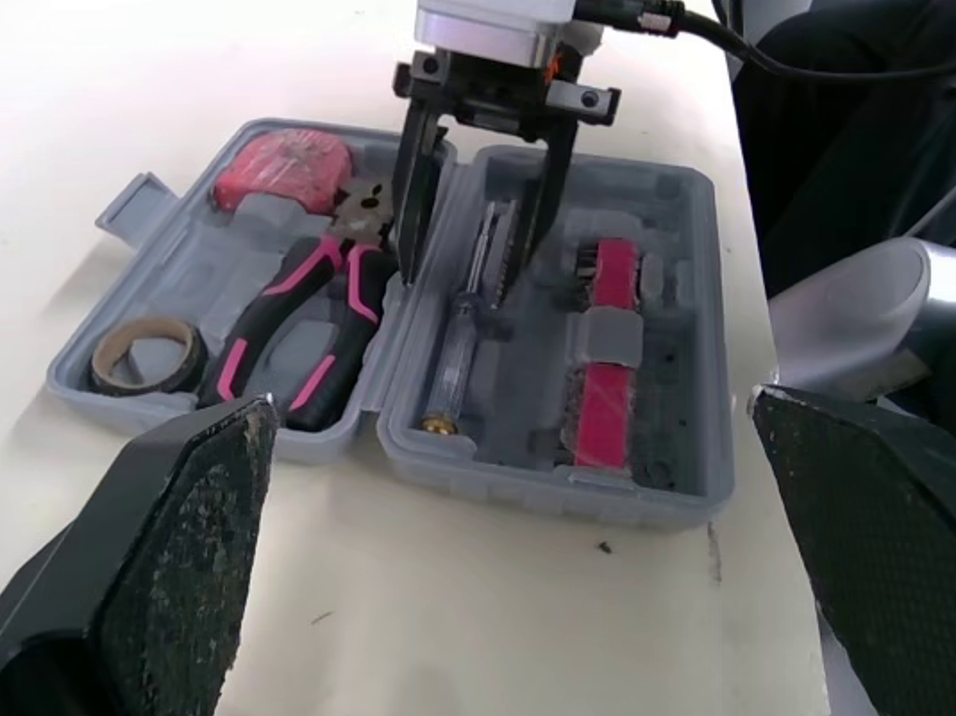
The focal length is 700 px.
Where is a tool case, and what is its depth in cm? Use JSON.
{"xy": [202, 263], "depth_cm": 30.4}
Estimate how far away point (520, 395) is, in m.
0.264
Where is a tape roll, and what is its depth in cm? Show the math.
Pixel: (115, 347)
Edge pixels: (92, 357), (206, 357)
Span in the image = 206 − 92 = 114 px
True span ≈ 4.3 cm
Distance = focal length × true span ÷ span in the image = 700 × 4.3 ÷ 114 = 26.4 cm
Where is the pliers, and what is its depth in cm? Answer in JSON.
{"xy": [349, 249], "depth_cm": 30.9}
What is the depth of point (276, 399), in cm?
24.8
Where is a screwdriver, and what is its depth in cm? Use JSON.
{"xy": [444, 406], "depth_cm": 25.4}
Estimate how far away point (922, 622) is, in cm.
6.7
